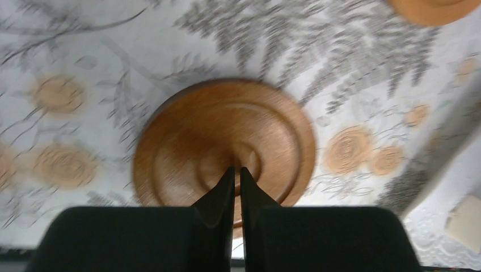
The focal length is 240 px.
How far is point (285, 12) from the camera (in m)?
0.120
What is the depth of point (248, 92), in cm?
12.8
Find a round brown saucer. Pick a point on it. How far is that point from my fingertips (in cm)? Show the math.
Where the fingertips would meet: pixel (238, 169), depth ~ 14.9 cm
Round brown saucer: pixel (227, 142), depth ~ 13.7 cm
Forward = object depth - fingertip depth = 13.7 - 14.9 = -1.2 cm
Right of the fingertips ~ -0.6 cm
Down from the fingertips ~ -1.7 cm
Straight-line distance = sqrt(forward**2 + right**2 + down**2) = sqrt((-1.2)**2 + (-0.6)**2 + (-1.7)**2) = 2.2 cm
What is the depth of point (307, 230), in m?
0.032
